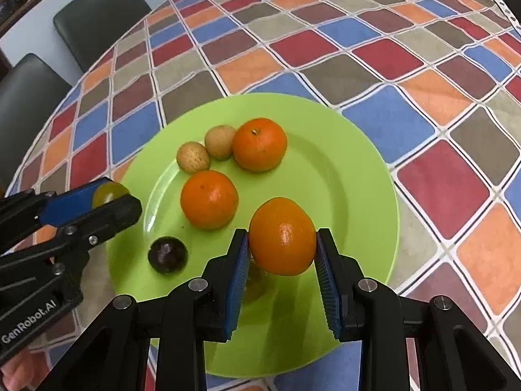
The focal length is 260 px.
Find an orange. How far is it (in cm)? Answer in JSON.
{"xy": [282, 236], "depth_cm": 10.6}
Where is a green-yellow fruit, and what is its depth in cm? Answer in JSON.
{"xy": [108, 193], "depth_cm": 13.1}
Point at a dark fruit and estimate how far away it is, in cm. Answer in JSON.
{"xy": [168, 254], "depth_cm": 15.4}
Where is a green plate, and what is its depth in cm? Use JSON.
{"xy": [346, 171], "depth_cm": 18.3}
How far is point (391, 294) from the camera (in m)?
0.069
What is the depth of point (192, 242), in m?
0.179
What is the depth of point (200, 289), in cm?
7.4
